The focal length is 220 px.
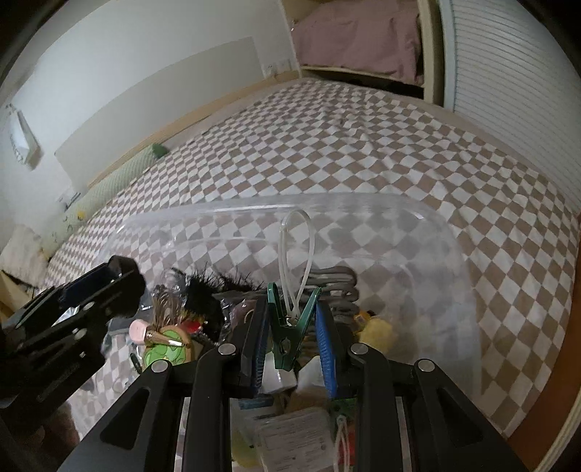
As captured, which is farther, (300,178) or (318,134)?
(318,134)

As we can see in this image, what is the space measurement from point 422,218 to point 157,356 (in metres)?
0.468

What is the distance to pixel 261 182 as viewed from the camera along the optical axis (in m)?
0.533

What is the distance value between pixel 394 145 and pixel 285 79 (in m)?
0.918

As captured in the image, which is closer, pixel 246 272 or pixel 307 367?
pixel 307 367

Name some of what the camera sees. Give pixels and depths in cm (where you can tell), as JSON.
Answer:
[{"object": "green clothes peg", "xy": [291, 327], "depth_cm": 11.9}, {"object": "container", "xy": [363, 207]}]

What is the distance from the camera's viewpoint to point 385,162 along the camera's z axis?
464 millimetres

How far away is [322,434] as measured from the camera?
0.149 meters

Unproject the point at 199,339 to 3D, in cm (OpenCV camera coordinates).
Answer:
(-11.4, 10.9, 24.2)

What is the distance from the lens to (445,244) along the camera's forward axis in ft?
1.017

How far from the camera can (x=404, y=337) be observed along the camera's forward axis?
10.14 inches

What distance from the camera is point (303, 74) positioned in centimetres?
103.0

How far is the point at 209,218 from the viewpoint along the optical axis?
0.503 metres

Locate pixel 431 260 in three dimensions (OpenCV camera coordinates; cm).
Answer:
(21.9, 1.6, 30.6)

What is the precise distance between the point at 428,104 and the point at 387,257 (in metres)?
0.642

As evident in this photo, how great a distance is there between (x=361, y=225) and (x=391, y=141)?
0.311 metres

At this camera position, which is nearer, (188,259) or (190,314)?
(190,314)

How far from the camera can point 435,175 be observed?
0.397 meters
